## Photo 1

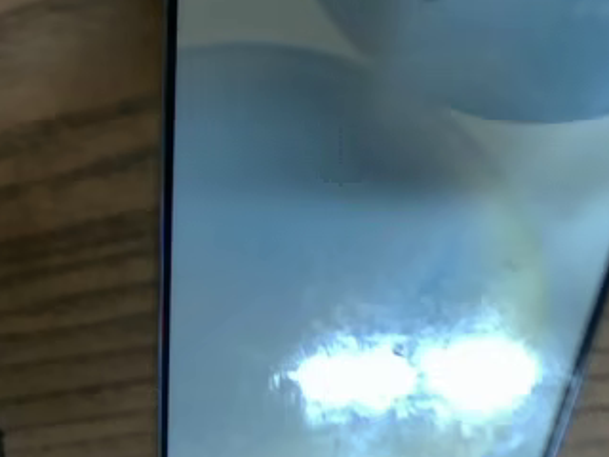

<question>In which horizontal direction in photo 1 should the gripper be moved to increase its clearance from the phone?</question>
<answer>Left.</answer>
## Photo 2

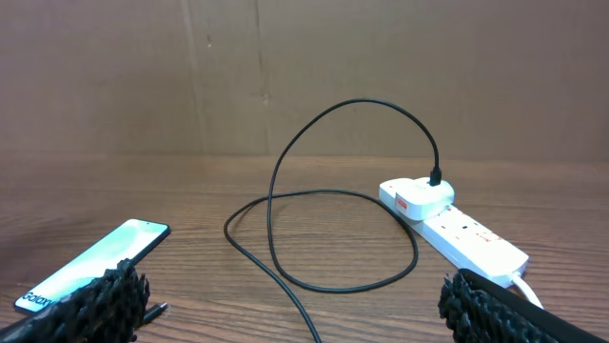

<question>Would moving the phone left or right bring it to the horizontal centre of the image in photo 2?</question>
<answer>Right.</answer>
